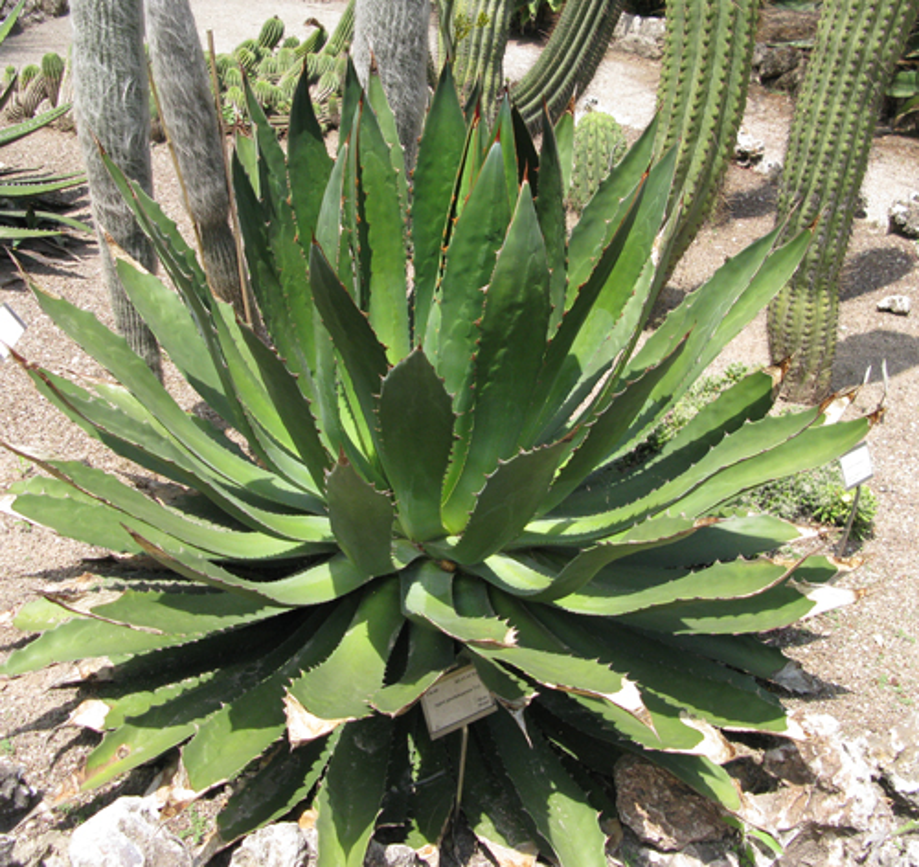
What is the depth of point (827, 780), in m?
1.818
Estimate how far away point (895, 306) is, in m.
4.504
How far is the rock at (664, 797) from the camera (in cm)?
175.7
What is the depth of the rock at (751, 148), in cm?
662.1
